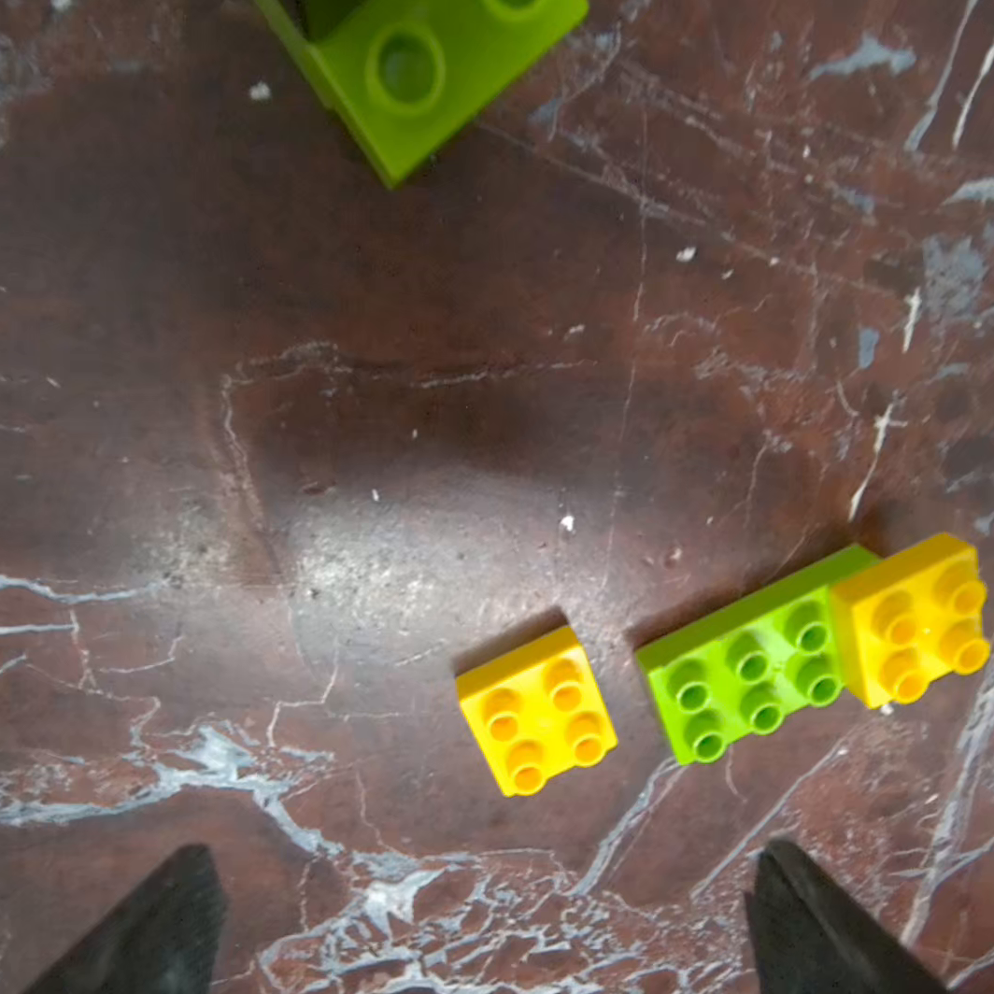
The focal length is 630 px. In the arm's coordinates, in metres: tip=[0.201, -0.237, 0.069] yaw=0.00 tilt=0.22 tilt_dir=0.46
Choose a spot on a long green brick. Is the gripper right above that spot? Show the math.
Long green brick: at (742, 680)
Where the gripper would land: (436, 648)
Gap right in the image ~ 0.072 m
Gap up in the image ~ -0.008 m
Image right, in the arm's axes = (cos(yaw), sin(yaw)) = (cos(0.00), sin(0.00)) = (1.000, 0.000)
Image up, in the arm's axes = (-sin(yaw), cos(yaw)) = (0.000, 1.000)
Move = gap right * image right + gap up * image up = 0.072 * (1.000, 0.000) + (-0.008) * (0.000, 1.000) = (0.072, -0.008) m
New position = tip + move = (0.201, -0.237) + (0.072, -0.008) = (0.273, -0.245) m
Distance to move = sqrt(0.072**2 + (-0.008)**2) = 0.072 m
Lined up (within 0.02 m)? 0.072 >= 0.02, so no
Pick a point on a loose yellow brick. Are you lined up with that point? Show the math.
Loose yellow brick: at (536, 716)
Where the gripper would land: (436, 648)
Gap right in the image ~ 0.022 m
Gap up in the image ~ -0.014 m
Image right, in the arm's axes = (cos(yaw), sin(yaw)) = (cos(0.00), sin(0.00)) = (1.000, 0.000)
Image up, in the arm's axes = (-sin(yaw), cos(yaw)) = (0.000, 1.000)
Move = gap right * image right + gap up * image up = 0.022 * (1.000, 0.000) + (-0.014) * (0.000, 1.000) = (0.022, -0.014) m
New position = tip + move = (0.201, -0.237) + (0.022, -0.014) = (0.223, -0.251) m
Distance to move = sqrt(0.022**2 + (-0.014)**2) = 0.026 m
Lined up (within 0.02 m)? 0.026 >= 0.02, so no
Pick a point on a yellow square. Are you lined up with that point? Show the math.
Yellow square: at (915, 619)
Where the gripper would land: (436, 648)
Gap right in the image ~ 0.110 m
Gap up in the image ~ 0.008 m
Image right, in the arm's axes = (cos(yaw), sin(yaw)) = (cos(0.00), sin(0.00)) = (1.000, 0.000)
Image up, in the arm's axes = (-sin(yaw), cos(yaw)) = (0.000, 1.000)
Move = gap right * image right + gap up * image up = 0.110 * (1.000, 0.000) + 0.008 * (0.000, 1.000) = (0.110, 0.008) m
New position = tip + move = (0.201, -0.237) + (0.110, 0.008) = (0.311, -0.229) m
Distance to move = sqrt(0.110**2 + 0.008**2) = 0.110 m
Lined up (within 0.02 m)? 0.110 >= 0.02, so no
